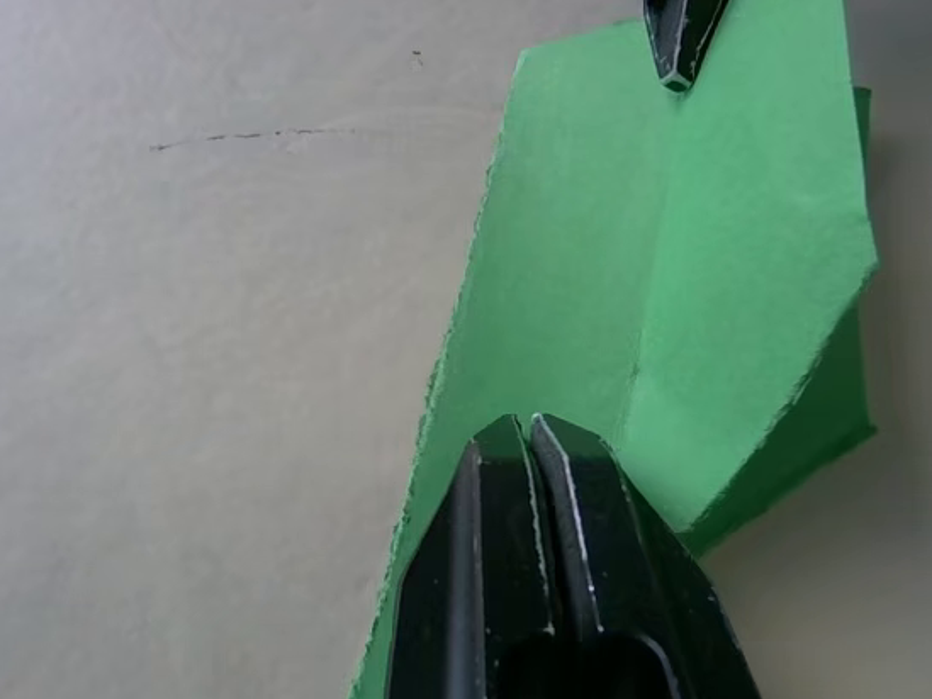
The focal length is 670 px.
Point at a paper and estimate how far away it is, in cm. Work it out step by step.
Pixel: (671, 253)
Endpoints: (442, 353), (836, 454)
Size in the image = sqrt((836 - 442)^2 + (454 - 353)^2) = 407 px
Real size: about 6.6 cm
Distance = focal length * real size / size in the image = 670 * 6.6 / 407 = 10.9 cm
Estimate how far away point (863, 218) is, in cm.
7.7
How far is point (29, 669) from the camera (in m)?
0.091
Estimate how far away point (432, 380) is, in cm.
11.3
